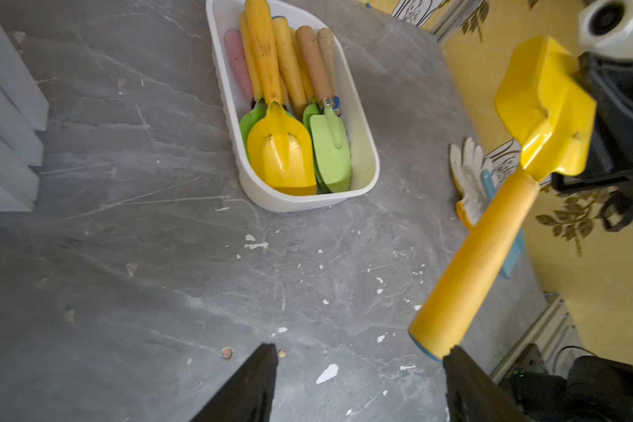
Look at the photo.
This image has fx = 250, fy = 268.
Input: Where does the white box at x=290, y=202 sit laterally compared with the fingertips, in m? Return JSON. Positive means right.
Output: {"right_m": -0.06}
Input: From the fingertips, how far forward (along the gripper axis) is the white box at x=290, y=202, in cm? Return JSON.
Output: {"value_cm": 15}
